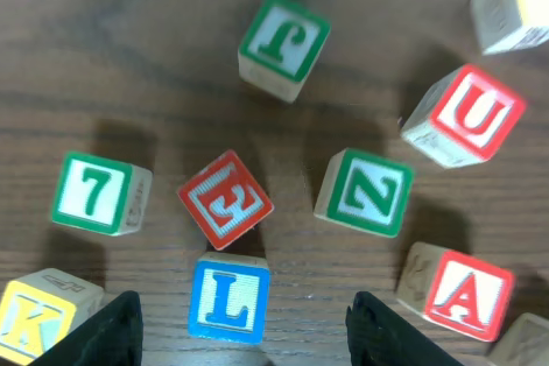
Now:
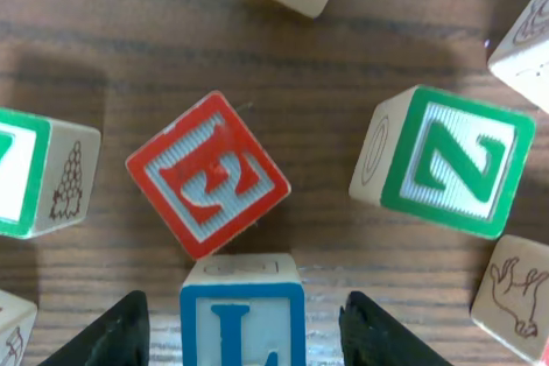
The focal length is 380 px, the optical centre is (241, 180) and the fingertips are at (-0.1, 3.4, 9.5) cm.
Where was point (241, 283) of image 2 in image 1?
[233, 264]
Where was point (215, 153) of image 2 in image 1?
[229, 185]
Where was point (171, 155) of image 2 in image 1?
[204, 187]
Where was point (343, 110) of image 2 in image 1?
[309, 161]
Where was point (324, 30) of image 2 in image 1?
[297, 111]
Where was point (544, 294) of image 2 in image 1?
[428, 273]
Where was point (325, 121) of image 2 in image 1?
[298, 168]
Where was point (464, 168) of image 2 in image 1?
[374, 196]
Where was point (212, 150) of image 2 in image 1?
[228, 184]
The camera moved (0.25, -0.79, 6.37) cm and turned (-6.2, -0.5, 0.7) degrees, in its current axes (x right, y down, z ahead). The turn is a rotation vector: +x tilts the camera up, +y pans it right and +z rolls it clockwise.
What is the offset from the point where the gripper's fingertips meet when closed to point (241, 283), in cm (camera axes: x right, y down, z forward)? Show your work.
In image 1: (233, 264)
Lens distortion: small
Without the rotation = (233, 264) rotated by (6.2, 0.5, -0.7) degrees = (237, 222)
Shift in y = 222 - 283 = -61 px
Pixels from centre = 222 - 180 = 42 px
Depth = (focal length * move down - pixels from centre * move ahead) / shift = (380 * (-0.79) - 42 * 6.37) / (-61) = (-300.2 - 267.54) / (-61) = -567.74 / (-61) = 9.3 cm
Right of the camera = (x - centre x) * depth / focal length = (241 - 241) * 9.3 / 380 = 0.0 cm
Down from the camera = (y - centre y) * depth / focal length = (283 - 180) * 9.3 / 380 = 2.5 cm
Offset = (right, down, depth) - fingertips = (0.0, 2.5, 9.3) - (-0.1, 3.4, 9.5) = (0.1, -0.9, -0.2) cm
Between the fingers? yes
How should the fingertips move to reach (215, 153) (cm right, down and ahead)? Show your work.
In image 1: (229, 185)
Lens distortion: small
Without the rotation = (229, 185) rotated by (6.2, 0.5, -0.7) degrees = (232, 144)
Shift in x = 232 - 215 = 17 px
Pixels from centre = 232 - 241 = -9 px
Depth = (focal length * move right - pixels from centre * move ahead) / shift = (380 * 0.25 - (-9) * 6.37) / 17 = (95 - (-57.33)) / 17 = 152.33 / 17 = 9.0 cm
Right of the camera = (x - centre x) * depth / focal length = (215 - 241) * 9.0 / 380 = -0.6 cm
Down from the camera = (y - centre y) * depth / focal length = (153 - 180) * 9.0 / 380 = -0.6 cm
Offset = (right, down, depth) - fingertips = (-0.6, -0.6, 9.0) - (-0.1, 3.4, 9.5) = (-0.5, -4.0, -0.5) cm
Between the fingers? no
